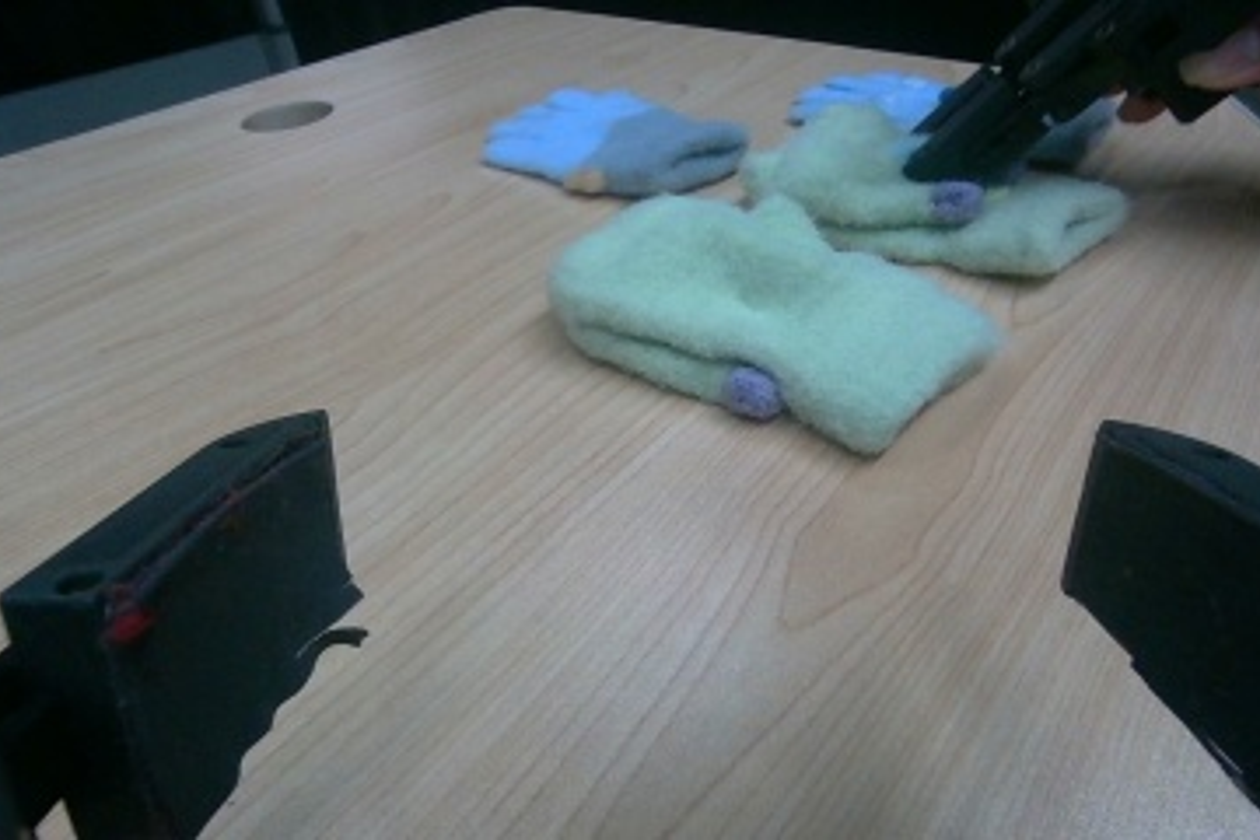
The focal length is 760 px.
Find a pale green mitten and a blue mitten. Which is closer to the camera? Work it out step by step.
Pale green mitten: at (708, 295), depth ≈ 20.6 cm
Blue mitten: at (603, 145), depth ≈ 31.8 cm
Depths: 20.6 < 31.8
Answer: pale green mitten
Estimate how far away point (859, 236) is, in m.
0.26
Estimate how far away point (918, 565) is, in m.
0.16
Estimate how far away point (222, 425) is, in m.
0.21
